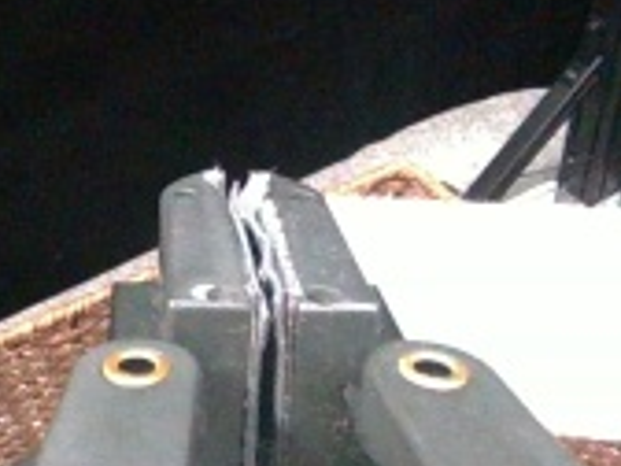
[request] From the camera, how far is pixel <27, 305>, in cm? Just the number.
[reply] 119.6
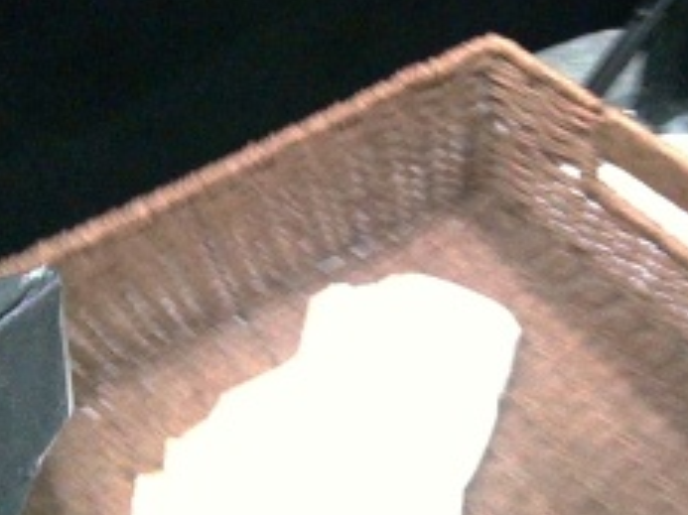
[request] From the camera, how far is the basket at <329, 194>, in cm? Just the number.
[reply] 37.5
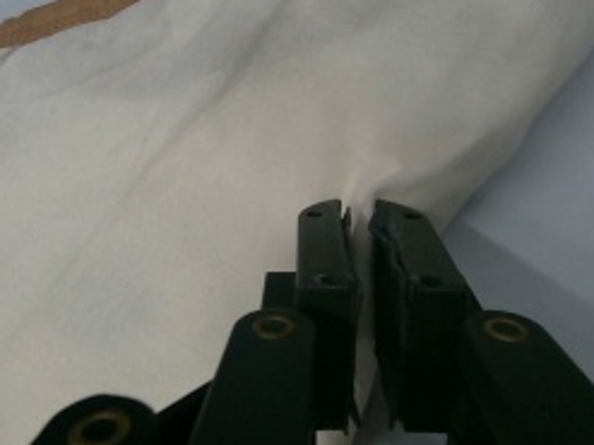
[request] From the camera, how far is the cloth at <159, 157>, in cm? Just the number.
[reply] 10.6
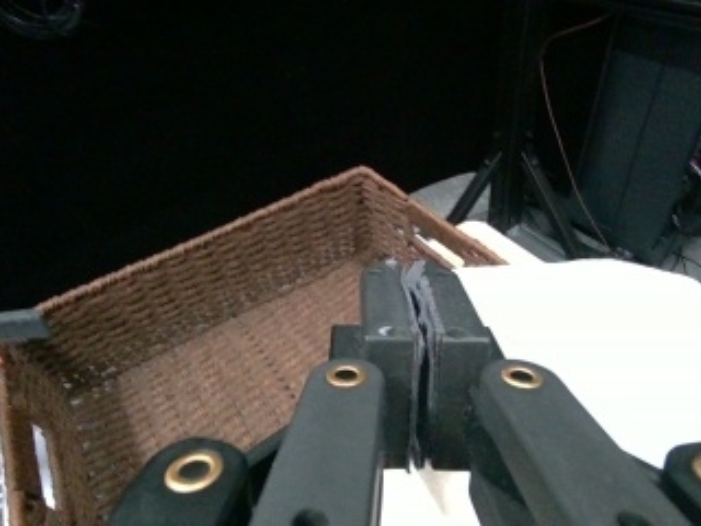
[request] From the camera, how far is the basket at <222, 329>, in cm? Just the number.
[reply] 53.3
